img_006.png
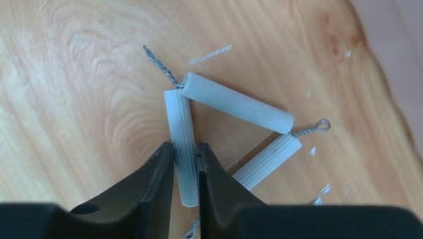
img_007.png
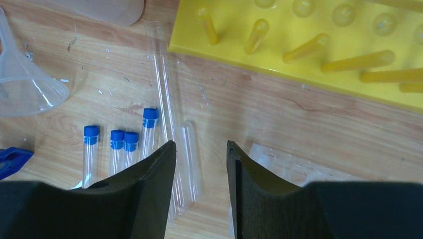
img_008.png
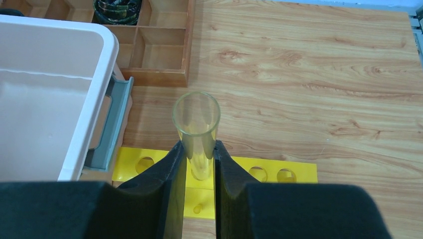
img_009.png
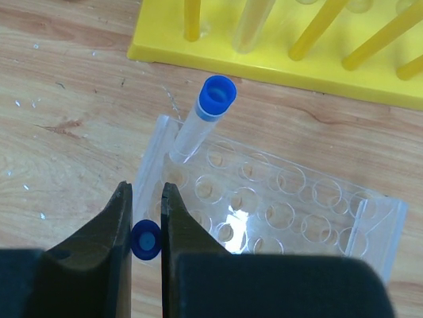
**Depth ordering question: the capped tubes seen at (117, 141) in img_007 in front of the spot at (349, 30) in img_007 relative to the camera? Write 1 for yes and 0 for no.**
0

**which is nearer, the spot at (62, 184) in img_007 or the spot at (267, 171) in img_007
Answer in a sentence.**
Pretty sure it's the spot at (267, 171) in img_007.

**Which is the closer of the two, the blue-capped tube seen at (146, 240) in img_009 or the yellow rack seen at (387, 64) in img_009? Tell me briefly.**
The blue-capped tube, by the look of it.

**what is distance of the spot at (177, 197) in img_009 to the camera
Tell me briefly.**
Roughly 5.0 inches.

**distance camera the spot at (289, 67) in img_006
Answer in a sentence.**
I'd estimate 6.2 inches.

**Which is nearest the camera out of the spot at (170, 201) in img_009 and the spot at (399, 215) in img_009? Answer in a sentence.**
The spot at (170, 201) in img_009 is closest.

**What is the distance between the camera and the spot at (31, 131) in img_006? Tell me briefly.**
Looks like 5.6 inches.

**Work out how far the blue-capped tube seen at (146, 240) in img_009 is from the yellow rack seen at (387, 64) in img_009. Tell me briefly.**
About 7.1 inches apart.

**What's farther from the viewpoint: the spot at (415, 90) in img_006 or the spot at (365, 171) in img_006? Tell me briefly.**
The spot at (365, 171) in img_006.

